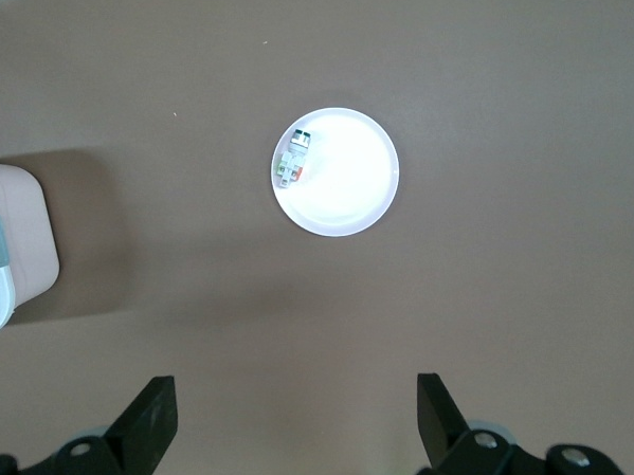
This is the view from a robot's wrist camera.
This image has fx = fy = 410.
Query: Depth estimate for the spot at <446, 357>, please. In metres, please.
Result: 0.645
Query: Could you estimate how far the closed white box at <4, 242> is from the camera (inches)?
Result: 19.4
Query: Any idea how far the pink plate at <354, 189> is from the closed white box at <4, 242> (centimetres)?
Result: 44.9
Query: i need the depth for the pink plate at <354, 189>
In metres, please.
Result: 0.605
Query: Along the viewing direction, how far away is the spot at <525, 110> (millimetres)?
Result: 582
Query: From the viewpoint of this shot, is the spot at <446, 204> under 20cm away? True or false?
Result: False
